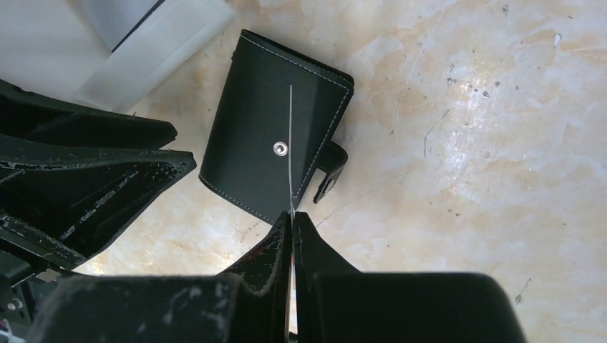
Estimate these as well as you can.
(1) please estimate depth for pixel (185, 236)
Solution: 10.4 inches.
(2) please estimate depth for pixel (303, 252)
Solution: 3.6 inches.
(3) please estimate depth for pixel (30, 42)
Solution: 9.3 inches.
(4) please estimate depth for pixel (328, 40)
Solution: 7.2 inches.
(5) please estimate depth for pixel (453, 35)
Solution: 6.6 inches.
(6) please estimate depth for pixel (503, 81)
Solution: 6.6 inches.
